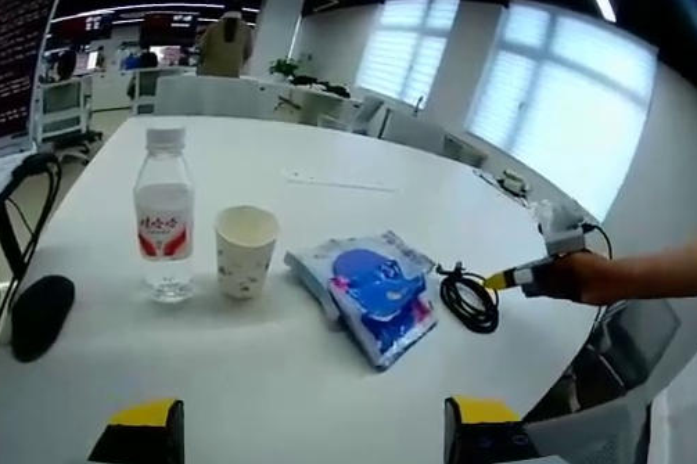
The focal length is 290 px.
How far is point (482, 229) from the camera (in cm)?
69.6
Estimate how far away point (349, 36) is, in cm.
387.7
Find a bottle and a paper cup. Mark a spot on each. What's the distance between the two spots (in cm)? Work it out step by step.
Bottle: pixel (162, 190), depth ≈ 19.9 cm
Paper cup: pixel (245, 229), depth ≈ 27.8 cm
Gap across the image ≈ 5.5 cm
Depth gap = 27.8 - 19.9 = 7.9 cm
Straight-line distance = √(gap across the image² + depth gap²) = √(5.5² + 7.9²) = 9.6 cm
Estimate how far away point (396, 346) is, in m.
0.293
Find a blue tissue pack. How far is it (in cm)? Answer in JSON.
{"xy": [366, 283], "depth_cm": 34.3}
